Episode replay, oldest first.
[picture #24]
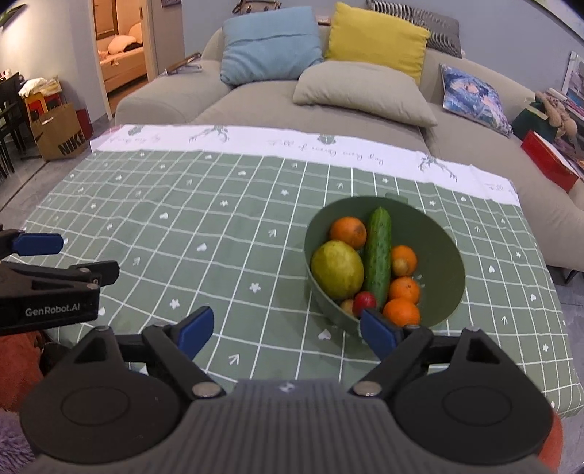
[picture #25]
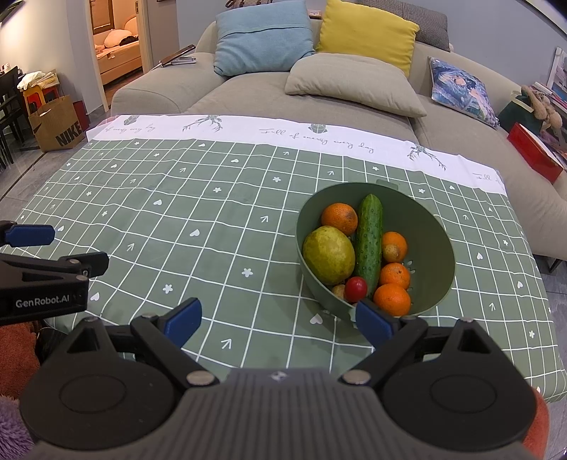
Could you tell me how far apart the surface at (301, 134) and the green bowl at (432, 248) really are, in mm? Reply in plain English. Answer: About 415 millimetres.
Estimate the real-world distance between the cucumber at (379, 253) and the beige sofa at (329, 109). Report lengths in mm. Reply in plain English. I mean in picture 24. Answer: roughly 593 millimetres
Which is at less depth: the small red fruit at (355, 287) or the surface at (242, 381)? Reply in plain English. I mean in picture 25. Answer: The surface at (242, 381) is nearer the lens.
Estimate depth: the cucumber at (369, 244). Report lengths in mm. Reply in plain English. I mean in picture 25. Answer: Around 314 millimetres.
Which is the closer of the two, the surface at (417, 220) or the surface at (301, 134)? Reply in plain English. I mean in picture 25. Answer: The surface at (417, 220) is closest.
